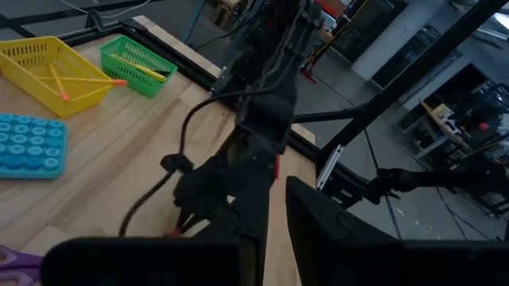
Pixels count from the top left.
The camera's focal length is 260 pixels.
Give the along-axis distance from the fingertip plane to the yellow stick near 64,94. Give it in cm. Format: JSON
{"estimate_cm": 31.1}
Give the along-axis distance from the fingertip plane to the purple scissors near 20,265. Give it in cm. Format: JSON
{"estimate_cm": 13.2}
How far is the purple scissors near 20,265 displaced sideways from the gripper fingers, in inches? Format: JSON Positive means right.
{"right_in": -11.1}
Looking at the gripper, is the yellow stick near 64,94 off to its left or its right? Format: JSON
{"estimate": "left"}
